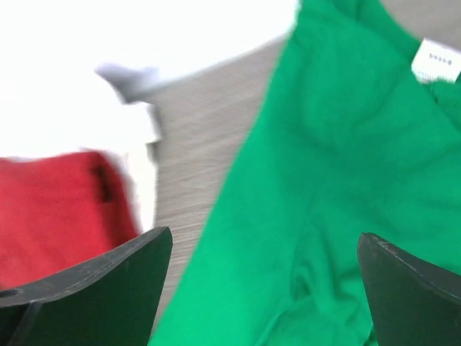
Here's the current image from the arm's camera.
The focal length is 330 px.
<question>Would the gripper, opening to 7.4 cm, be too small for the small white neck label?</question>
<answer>No.</answer>
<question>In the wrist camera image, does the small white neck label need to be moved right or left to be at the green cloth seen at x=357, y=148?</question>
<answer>Left.</answer>
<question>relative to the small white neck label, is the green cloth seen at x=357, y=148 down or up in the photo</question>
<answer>Down.</answer>
